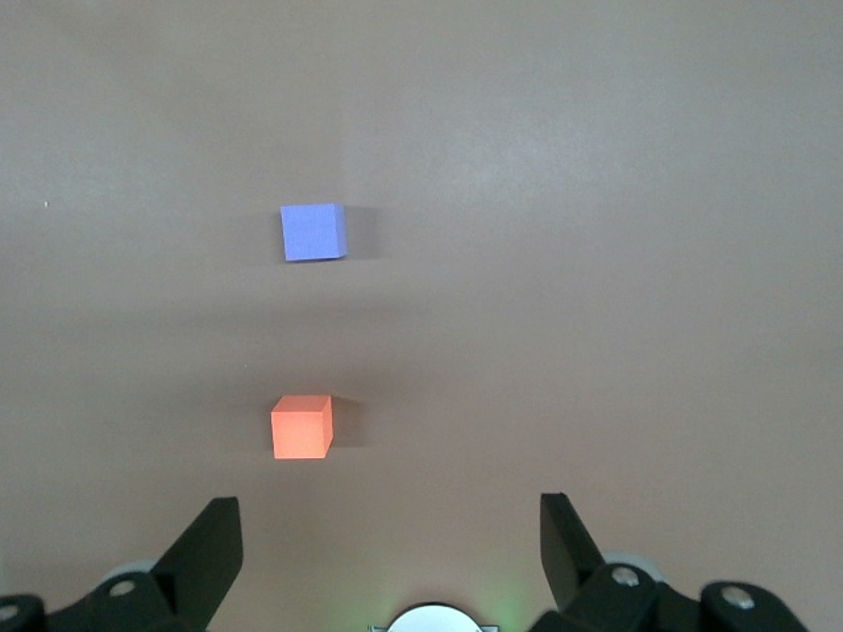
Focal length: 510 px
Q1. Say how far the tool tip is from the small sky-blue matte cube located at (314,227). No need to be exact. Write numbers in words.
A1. Seventeen inches.

